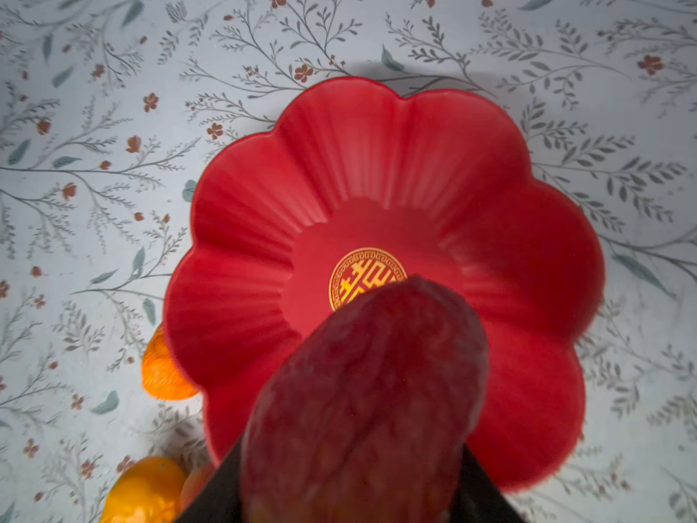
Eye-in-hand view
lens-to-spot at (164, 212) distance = 0.256 metres
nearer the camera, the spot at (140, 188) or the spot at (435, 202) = the spot at (435, 202)
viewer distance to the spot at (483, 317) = 0.193 metres
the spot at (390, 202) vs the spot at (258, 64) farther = the spot at (258, 64)
